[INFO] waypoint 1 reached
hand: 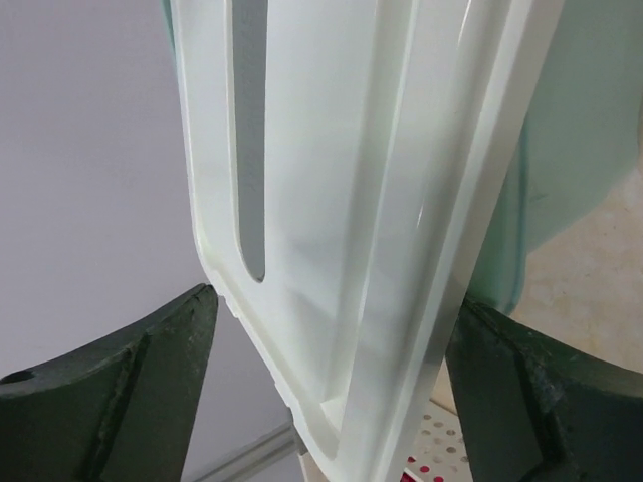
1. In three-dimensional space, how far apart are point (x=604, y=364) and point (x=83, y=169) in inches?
About 21.5 inches.
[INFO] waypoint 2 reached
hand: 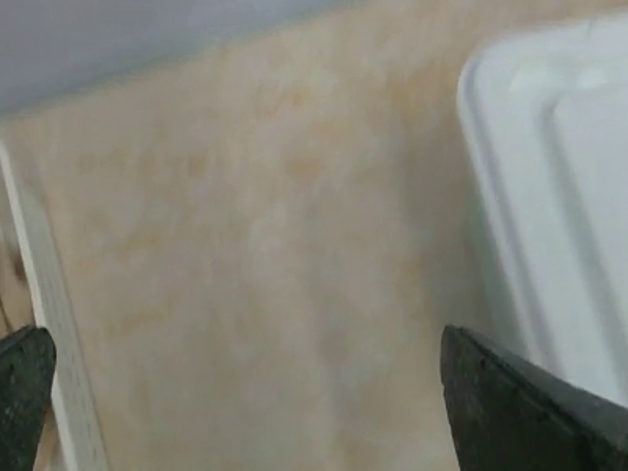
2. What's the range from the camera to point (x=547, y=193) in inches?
About 11.3 inches.
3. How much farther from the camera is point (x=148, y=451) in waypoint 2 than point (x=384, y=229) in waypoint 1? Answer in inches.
11.6 inches.
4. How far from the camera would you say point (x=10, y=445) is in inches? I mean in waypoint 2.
About 4.6 inches.
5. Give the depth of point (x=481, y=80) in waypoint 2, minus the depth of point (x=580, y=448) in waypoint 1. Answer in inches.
9.7 inches.
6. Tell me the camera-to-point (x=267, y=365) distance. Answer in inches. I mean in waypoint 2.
About 16.6 inches.
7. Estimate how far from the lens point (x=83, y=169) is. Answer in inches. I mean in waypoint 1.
About 19.8 inches.
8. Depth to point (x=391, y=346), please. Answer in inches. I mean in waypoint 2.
About 16.7 inches.
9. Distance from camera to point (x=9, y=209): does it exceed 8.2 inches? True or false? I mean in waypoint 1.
True.
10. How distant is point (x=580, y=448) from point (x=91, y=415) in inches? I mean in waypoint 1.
About 3.1 inches.
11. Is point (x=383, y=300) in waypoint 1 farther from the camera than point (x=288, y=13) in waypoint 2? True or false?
False.
